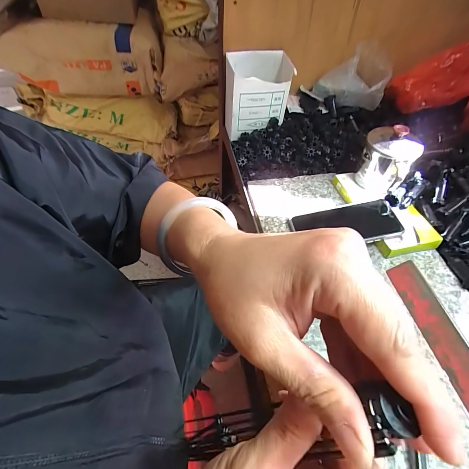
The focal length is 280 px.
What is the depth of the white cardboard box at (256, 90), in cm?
57.1
